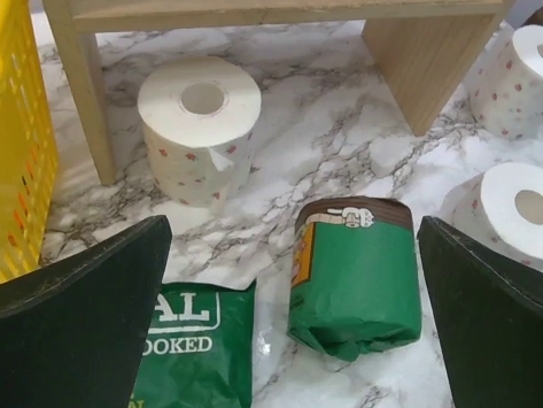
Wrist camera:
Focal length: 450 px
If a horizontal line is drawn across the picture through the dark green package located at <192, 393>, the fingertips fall above it.
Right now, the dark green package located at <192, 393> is 26.3 centimetres from the gripper tips.
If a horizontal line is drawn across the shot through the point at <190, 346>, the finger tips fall above it.
